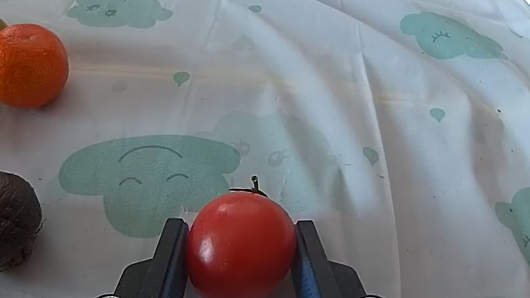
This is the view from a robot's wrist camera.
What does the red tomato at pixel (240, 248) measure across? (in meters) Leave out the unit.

0.032

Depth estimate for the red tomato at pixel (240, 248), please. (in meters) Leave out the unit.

0.098

